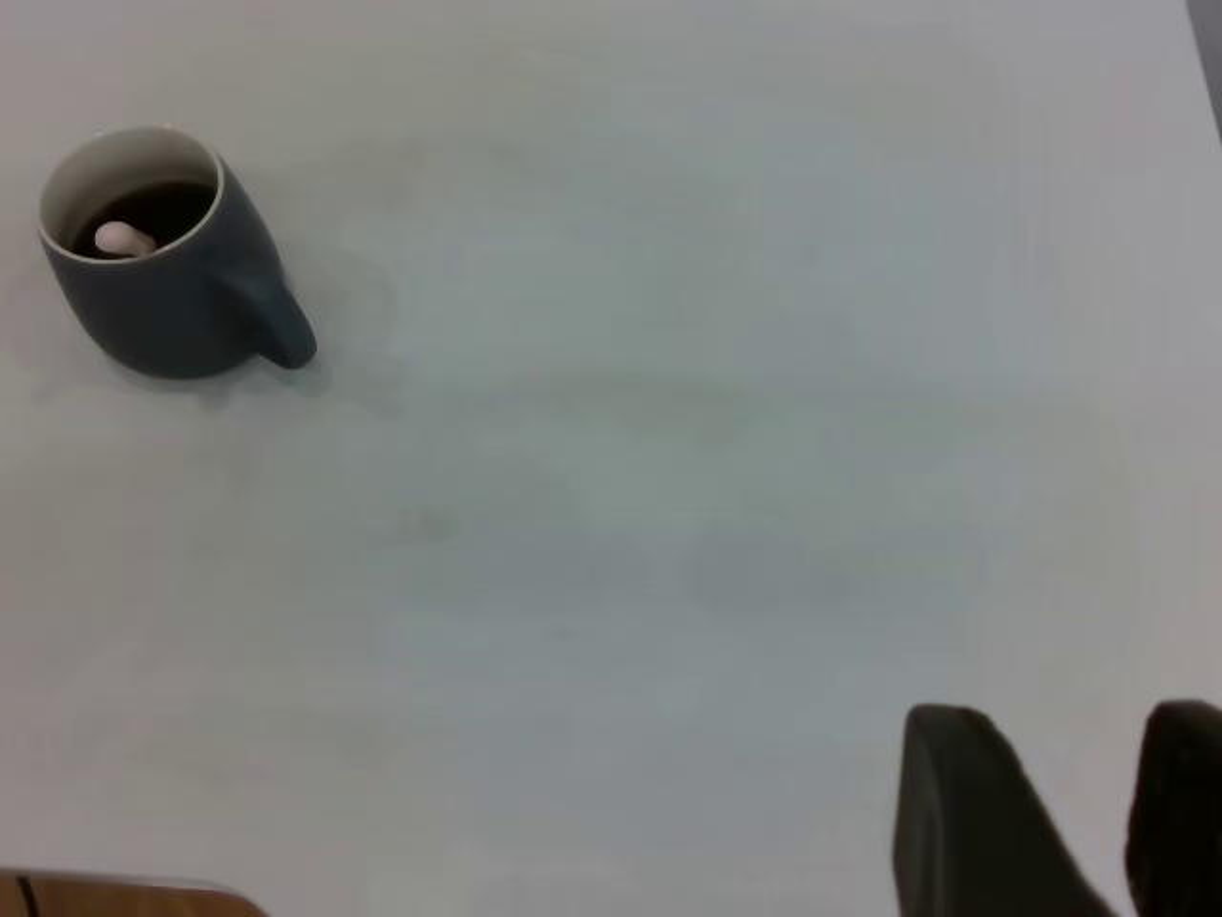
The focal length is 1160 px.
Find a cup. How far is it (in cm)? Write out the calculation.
Location: (163, 308)
Endpoints: (74, 315), (262, 221)
Apparent size = sqrt((262 - 74)^2 + (315 - 221)^2) = 210 px
Actual size ≈ 9.3 cm
Depth = focal length * actual size / apparent size = 1160 * 9.3 / 210 = 51.4 cm
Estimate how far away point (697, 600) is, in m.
0.508
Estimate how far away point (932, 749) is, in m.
0.112
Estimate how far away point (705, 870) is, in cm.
45.2
